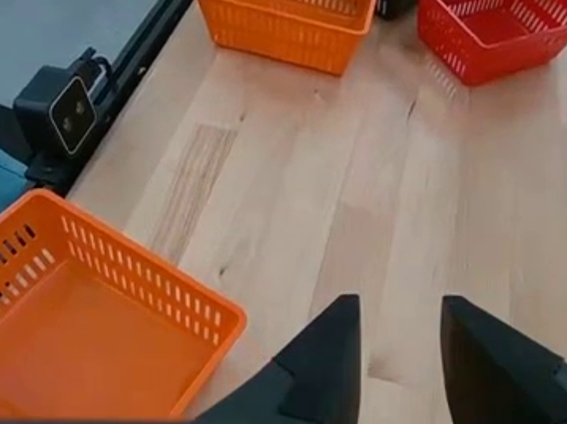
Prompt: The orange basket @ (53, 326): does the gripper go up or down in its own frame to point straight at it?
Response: Down.

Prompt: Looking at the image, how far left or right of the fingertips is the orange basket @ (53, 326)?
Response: 18.5 centimeters to the left.

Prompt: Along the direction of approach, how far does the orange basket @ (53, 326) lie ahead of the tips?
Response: Roughly 17.5 centimeters.

